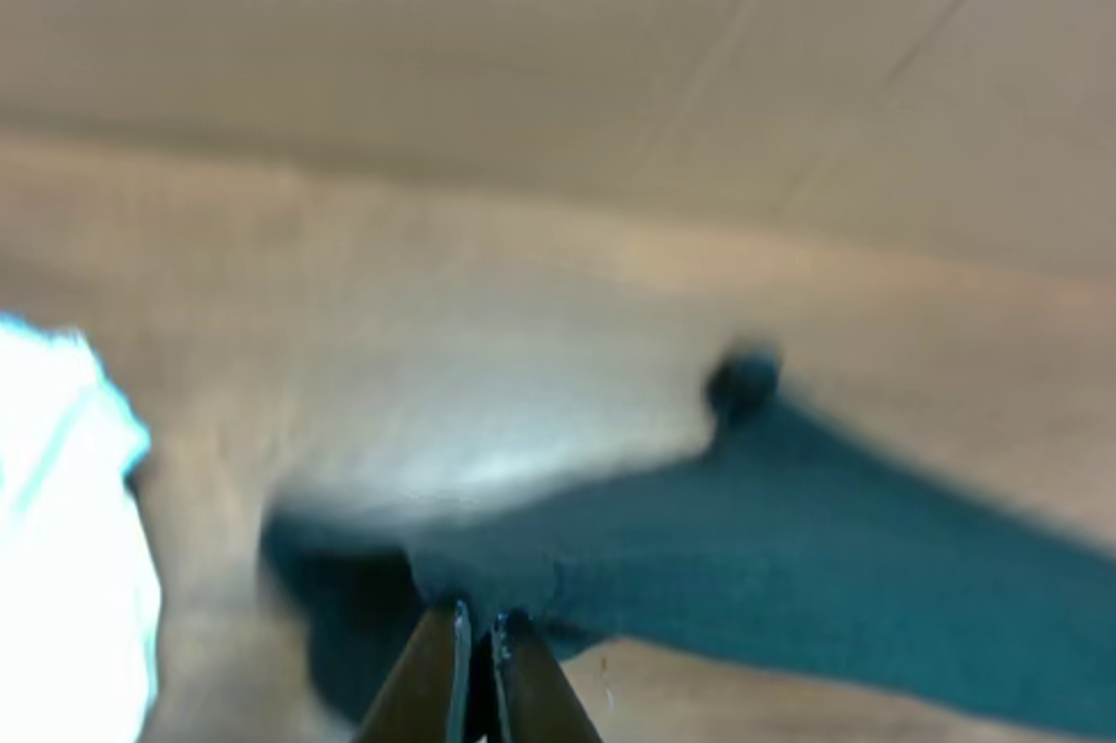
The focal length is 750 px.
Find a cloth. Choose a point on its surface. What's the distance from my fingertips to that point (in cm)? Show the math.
Where the fingertips would meet: pixel (475, 639), depth ≈ 9.5 cm
Cloth: pixel (783, 556), depth ≈ 54.1 cm
Ahead = object depth - fingertip depth = 54.1 - 9.5 = 44.6 cm
Right of the fingertips ≈ 22.0 cm
Down from the fingertips ≈ 9.8 cm
Straight-line distance = sqrt(ahead^2 + right^2 + down^2) = sqrt(44.6^2 + 22.0^2 + 9.8^2) = 50.7 cm
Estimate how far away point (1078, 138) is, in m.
0.582
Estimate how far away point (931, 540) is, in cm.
58.1
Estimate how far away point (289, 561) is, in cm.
50.9
